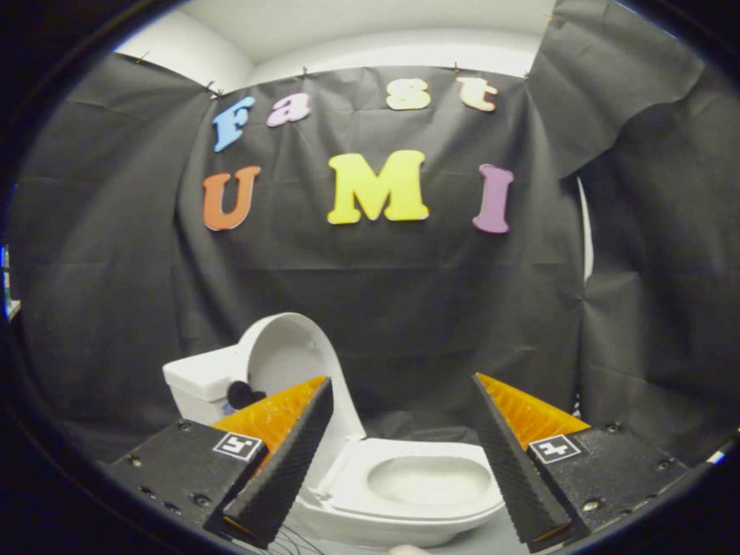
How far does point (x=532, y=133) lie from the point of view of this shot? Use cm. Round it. 88 cm
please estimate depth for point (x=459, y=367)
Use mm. 1054 mm
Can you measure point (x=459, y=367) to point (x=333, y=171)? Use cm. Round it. 109 cm
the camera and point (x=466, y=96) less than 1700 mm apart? Yep
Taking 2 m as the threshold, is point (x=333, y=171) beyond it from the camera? Nope
